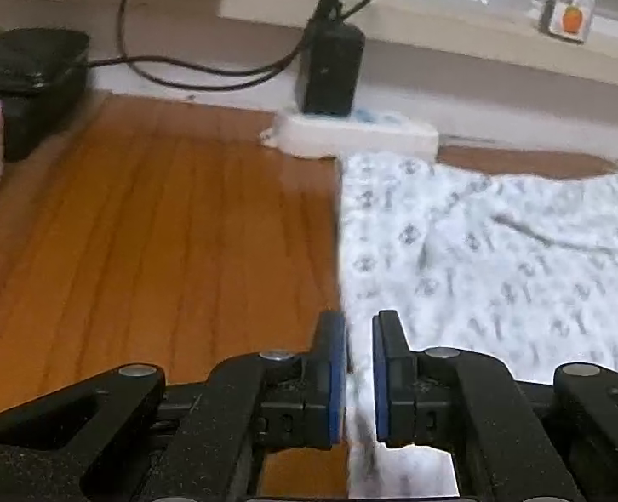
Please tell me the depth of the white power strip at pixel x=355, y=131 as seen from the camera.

477 millimetres

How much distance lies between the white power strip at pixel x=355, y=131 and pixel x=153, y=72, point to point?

194 millimetres

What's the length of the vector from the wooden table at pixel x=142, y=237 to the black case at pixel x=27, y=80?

147 millimetres

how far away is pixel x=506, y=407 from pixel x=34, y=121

392 millimetres

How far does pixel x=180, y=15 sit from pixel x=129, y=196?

205 millimetres

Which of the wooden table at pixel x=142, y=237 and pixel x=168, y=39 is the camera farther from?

Pixel x=168, y=39

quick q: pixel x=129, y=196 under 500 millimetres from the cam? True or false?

True

